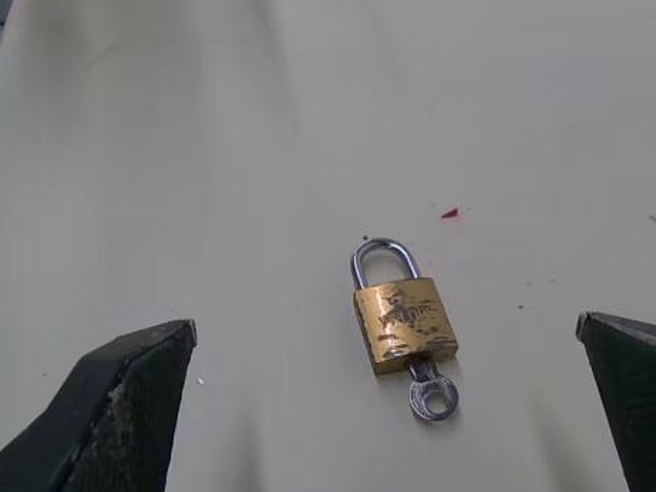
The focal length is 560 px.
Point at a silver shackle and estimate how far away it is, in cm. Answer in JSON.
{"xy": [377, 243], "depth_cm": 17.7}
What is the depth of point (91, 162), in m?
0.193
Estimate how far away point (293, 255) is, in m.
0.176
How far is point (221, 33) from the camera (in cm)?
23.9
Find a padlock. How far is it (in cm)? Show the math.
Location: (406, 329)
Edges: (358, 314), (436, 291)
Apparent size = √((436 - 358)² + (314 - 291)²) = 81 px
True size ≈ 2.4 cm
Depth = focal length · true size / apparent size = 560 · 2.4 / 81 = 16.6 cm
